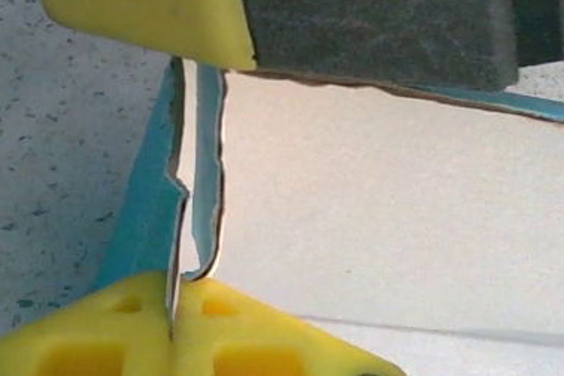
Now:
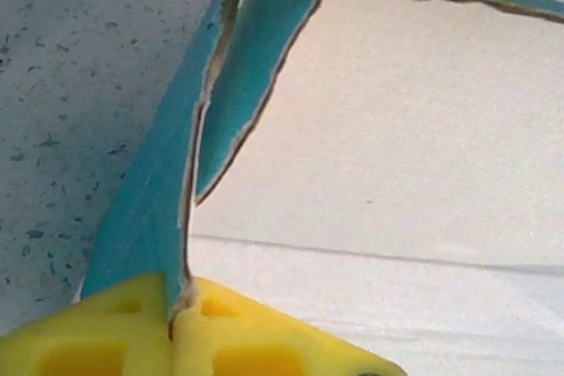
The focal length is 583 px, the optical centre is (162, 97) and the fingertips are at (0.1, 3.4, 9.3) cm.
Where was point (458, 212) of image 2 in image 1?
[438, 282]
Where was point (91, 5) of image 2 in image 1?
[79, 75]
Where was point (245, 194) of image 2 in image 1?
[228, 262]
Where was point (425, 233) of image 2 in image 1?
[410, 302]
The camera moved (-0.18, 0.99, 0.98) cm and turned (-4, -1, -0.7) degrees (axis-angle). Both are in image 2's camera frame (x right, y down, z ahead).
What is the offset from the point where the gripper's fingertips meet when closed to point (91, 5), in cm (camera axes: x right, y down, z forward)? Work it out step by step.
In image 1: (79, 75)
Lens distortion: small
Corrected for the turn = (79, 75) rotated by (4, 1, 0.7) degrees = (89, 33)
Parallax in y = 33 - 5 = 28 px
Pixels from centre = 33 - 97 = -64 px
Depth = (focal length * move down - pixels from centre * move ahead) / parallax = (583 * 0.99 - (-64) * 0.98) / 28 = (577.17 - (-62.72)) / 28 = 639.89 / 28 = 22.9 cm
Right of the camera = (x - centre x) * depth / focal length = (91 - 162) * 22.9 / 583 = -2.8 cm
Down from the camera = (y - centre y) * depth / focal length = (5 - 97) * 22.9 / 583 = -3.6 cm
From the fingertips = (right, down, depth) - fingertips = (-2.8, -3.6, 22.9) - (0.1, 3.4, 9.3) = (-2.9, -7.0, 13.6) cm
Would closing now pinch that exact spot? no
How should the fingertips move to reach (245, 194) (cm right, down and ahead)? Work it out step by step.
In image 1: (228, 262)
Lens distortion: small
Corrected for the turn = (228, 262) rotated by (4, 1, 0.7) degrees = (235, 220)
Parallax in y = 220 - 194 = 26 px
Pixels from centre = 220 - 97 = 123 px
Depth = (focal length * move down - pixels from centre * move ahead) / parallax = (583 * 0.99 - 123 * 0.98) / 26 = (577.17 - 120.54) / 26 = 456.63 / 26 = 17.6 cm
Right of the camera = (x - centre x) * depth / focal length = (245 - 162) * 17.6 / 583 = 2.5 cm
Down from the camera = (y - centre y) * depth / focal length = (194 - 97) * 17.6 / 583 = 2.9 cm
From the fingertips = (right, down, depth) - fingertips = (2.5, 2.9, 17.6) - (0.1, 3.4, 9.3) = (2.4, -0.5, 8.3) cm
Would closing now pinch that exact spot? no
